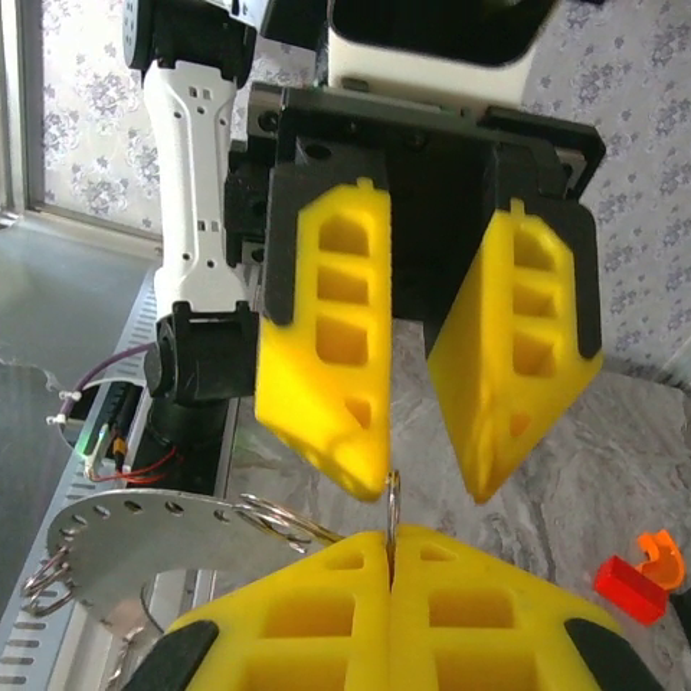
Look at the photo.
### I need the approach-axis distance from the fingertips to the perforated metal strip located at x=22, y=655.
6.6 in

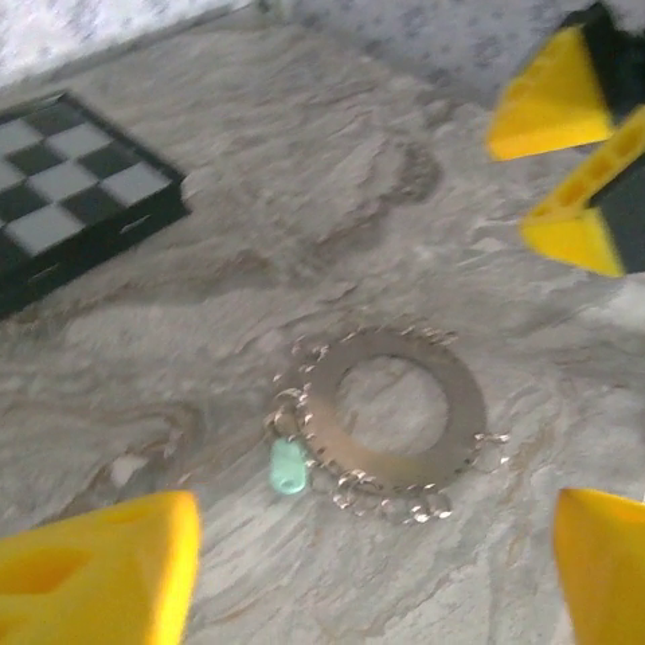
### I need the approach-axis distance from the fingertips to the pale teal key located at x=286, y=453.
7.9 in

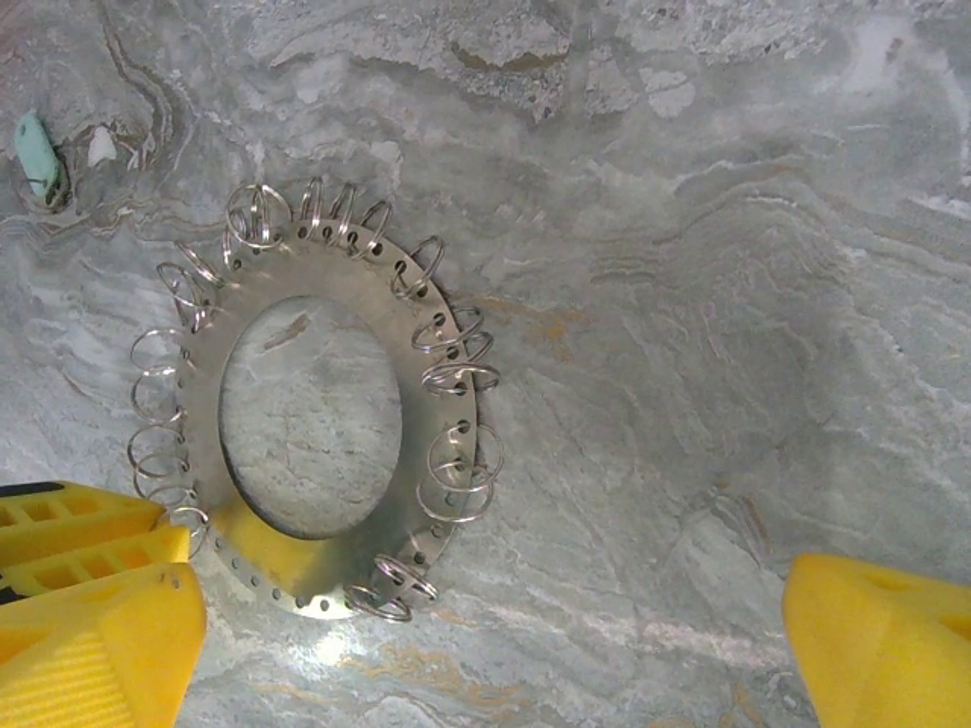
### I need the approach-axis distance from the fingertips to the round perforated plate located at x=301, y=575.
3.5 in

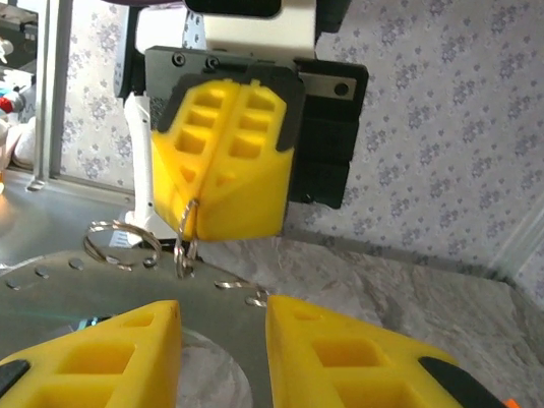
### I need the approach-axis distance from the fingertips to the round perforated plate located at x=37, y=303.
0.9 in

